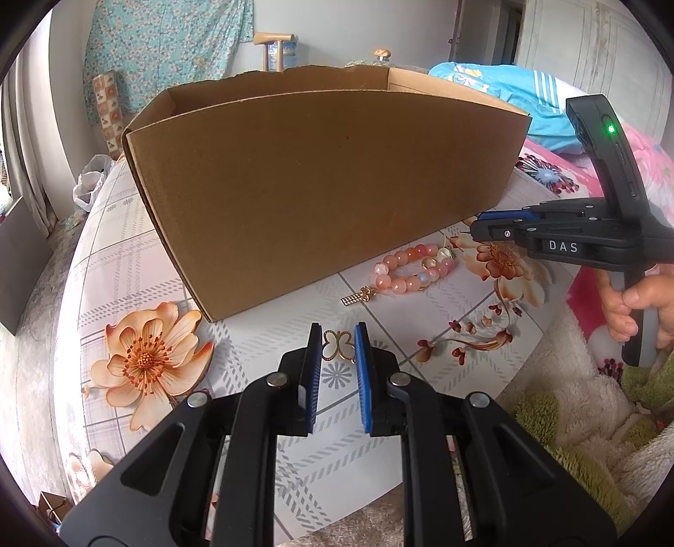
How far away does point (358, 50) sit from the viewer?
1.710 metres

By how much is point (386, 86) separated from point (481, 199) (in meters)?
0.227

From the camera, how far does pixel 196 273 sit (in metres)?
0.108

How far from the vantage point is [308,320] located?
14.6 centimetres

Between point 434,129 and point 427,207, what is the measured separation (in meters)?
0.063

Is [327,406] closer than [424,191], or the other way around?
[327,406]

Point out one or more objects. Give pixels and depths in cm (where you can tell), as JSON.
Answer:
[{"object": "table", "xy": [126, 260], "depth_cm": 16.2}, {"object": "box", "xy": [320, 189], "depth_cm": 11.3}, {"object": "gold bar charm", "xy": [357, 296], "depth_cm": 15.8}, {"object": "fluffy rug", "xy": [590, 420]}, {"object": "gold butterfly charm", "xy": [338, 344], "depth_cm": 13.7}]

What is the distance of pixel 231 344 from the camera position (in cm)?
13.1

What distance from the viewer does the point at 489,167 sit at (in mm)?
178

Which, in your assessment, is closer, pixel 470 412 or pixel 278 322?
pixel 470 412

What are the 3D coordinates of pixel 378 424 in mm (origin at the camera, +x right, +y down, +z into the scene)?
(12, 48, 68)

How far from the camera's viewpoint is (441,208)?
185 mm

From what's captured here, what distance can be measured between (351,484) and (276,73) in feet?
1.174

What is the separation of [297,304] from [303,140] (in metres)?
0.095

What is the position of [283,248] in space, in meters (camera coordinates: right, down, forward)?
(-0.028, -0.010, 0.127)

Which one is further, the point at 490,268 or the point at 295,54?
the point at 295,54

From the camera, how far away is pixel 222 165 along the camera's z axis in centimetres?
8.1

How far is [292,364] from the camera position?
9.3cm
